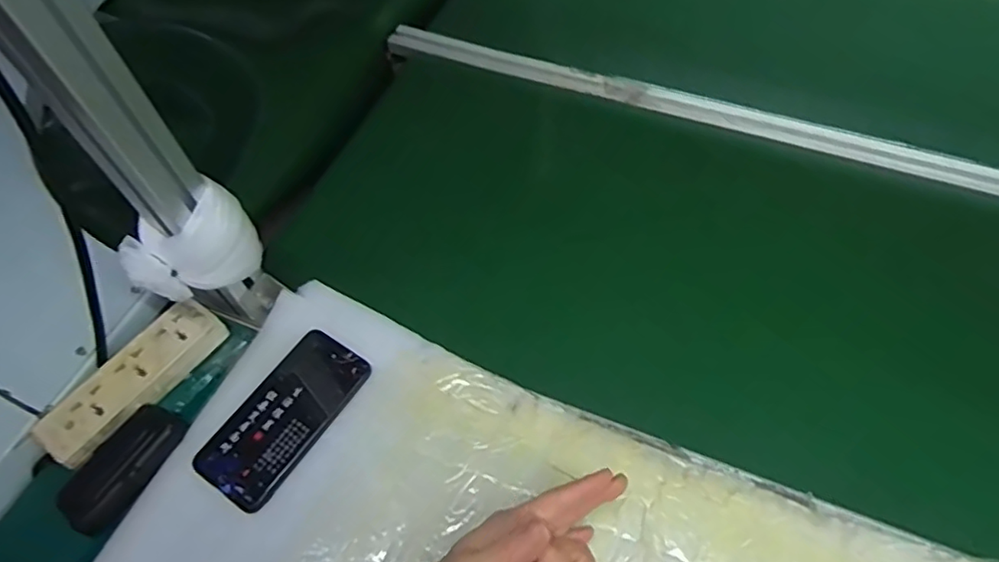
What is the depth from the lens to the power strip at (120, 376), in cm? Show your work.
Edge pixels: (48, 454), (211, 312)
Real size across the line of sight ≈ 19.8 cm
Apparent size = √((211 - 48)² + (454 - 312)²) = 216 px
Focal length ≈ 600 px
Depth = focal length · real size / apparent size = 600 · 19.8 / 216 = 55.0 cm
